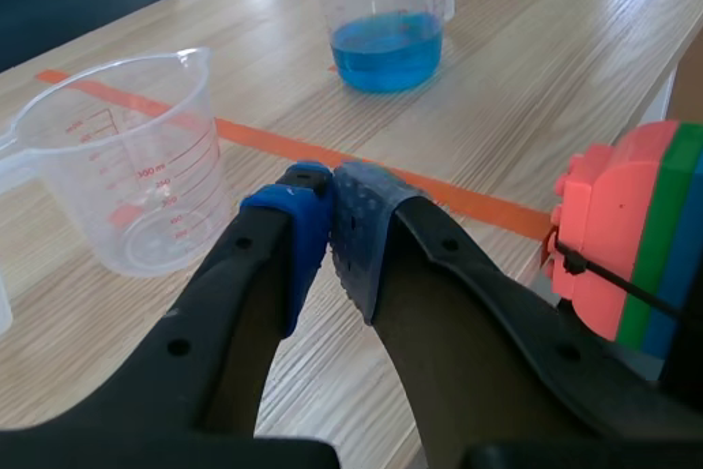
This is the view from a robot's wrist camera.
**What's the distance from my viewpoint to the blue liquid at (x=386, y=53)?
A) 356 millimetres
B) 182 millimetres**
A

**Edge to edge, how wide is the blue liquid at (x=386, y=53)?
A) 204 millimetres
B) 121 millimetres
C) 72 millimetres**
C

